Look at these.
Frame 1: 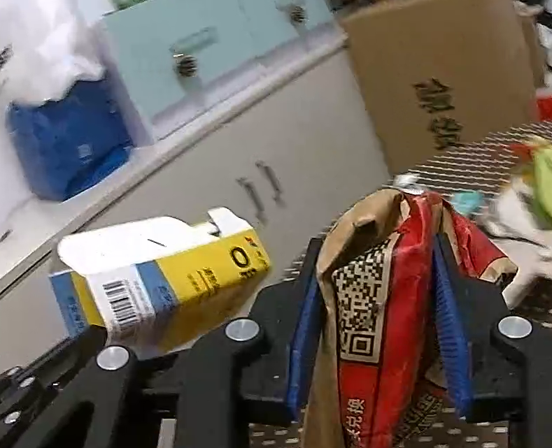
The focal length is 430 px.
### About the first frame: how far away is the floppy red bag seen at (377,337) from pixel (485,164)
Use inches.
15.9 in.

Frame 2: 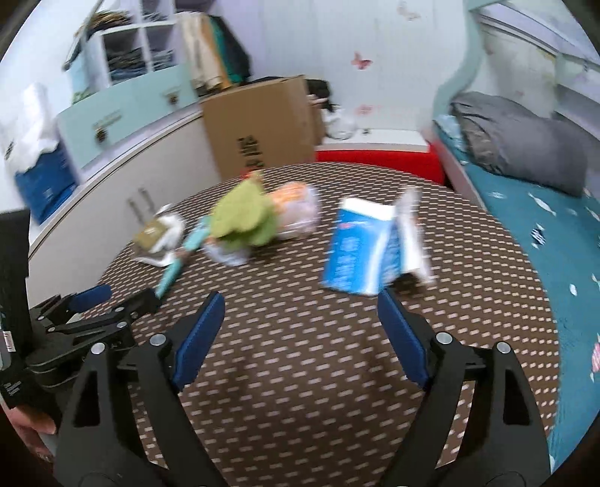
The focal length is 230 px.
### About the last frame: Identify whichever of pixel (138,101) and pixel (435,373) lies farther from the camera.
Pixel (138,101).

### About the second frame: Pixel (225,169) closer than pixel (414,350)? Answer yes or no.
No.

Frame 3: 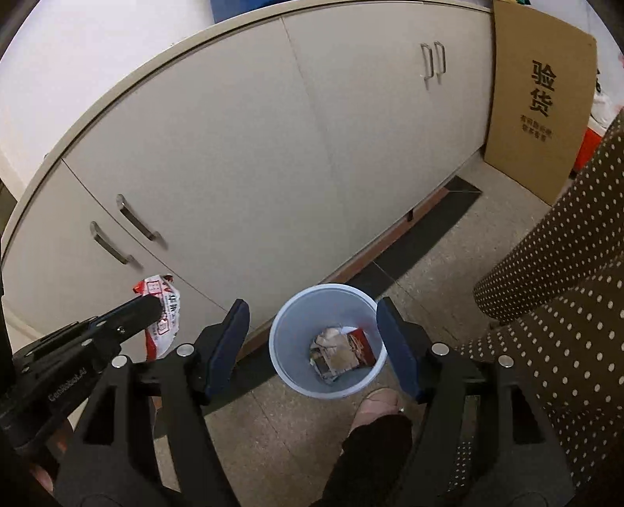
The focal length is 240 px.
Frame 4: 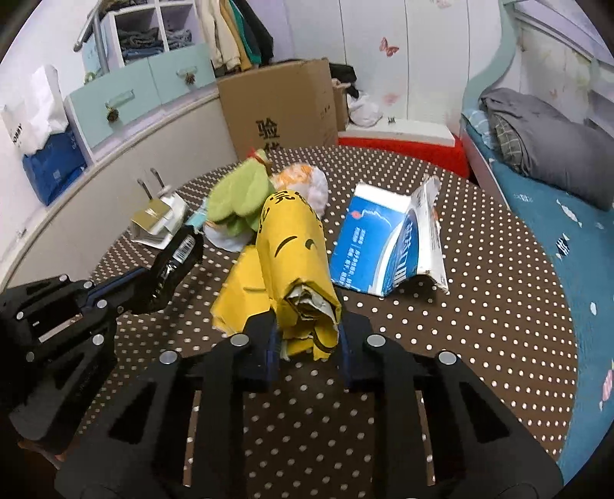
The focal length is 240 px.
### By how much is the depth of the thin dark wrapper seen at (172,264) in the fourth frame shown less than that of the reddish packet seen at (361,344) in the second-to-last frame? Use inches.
18.6 in.

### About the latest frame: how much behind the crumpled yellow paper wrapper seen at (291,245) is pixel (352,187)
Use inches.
6.6 in.

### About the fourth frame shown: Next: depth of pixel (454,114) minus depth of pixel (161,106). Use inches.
16.6 in.

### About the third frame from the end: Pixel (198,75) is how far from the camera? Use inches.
36.2 in.

